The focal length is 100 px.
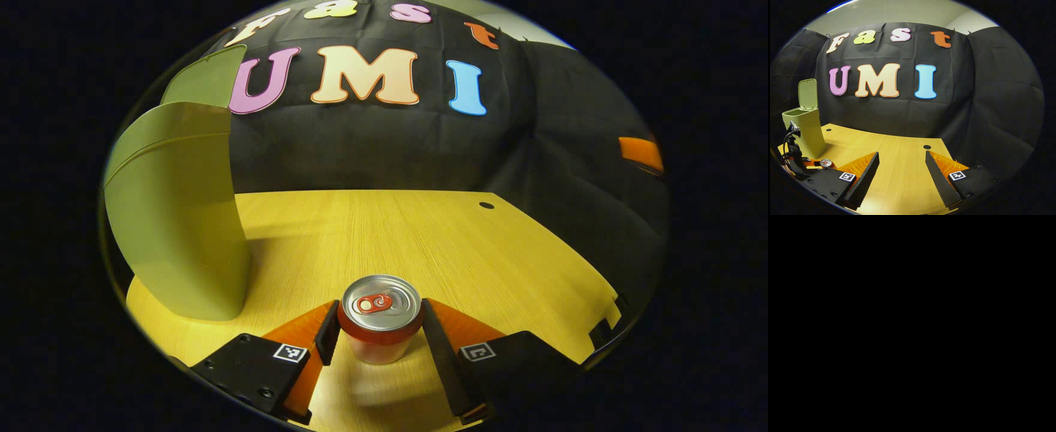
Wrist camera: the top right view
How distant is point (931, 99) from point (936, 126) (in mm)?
254

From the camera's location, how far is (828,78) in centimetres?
61.4

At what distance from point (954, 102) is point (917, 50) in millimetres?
558

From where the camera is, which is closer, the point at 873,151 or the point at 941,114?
the point at 873,151

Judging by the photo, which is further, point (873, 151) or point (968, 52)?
point (968, 52)

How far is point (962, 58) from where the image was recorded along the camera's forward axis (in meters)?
0.675

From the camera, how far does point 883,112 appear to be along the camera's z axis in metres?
0.703

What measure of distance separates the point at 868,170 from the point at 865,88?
0.713 metres

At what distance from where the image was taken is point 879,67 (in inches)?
25.77

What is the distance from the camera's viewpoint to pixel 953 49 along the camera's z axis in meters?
0.674

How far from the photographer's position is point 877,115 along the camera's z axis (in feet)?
2.310

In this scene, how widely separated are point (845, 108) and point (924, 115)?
67.7 centimetres

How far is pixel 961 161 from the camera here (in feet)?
2.324

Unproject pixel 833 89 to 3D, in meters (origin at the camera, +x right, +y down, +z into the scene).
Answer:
(-0.731, -0.208, 0.634)

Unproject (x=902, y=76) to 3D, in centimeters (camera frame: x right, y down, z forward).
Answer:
(-7.5, -26.4, 67.7)

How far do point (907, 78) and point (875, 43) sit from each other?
50.4 centimetres

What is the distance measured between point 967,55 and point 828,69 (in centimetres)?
138.3

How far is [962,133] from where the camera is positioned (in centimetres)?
74.1

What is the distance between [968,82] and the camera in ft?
2.288

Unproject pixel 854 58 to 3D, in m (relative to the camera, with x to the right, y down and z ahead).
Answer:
(-0.495, -0.507, 0.615)
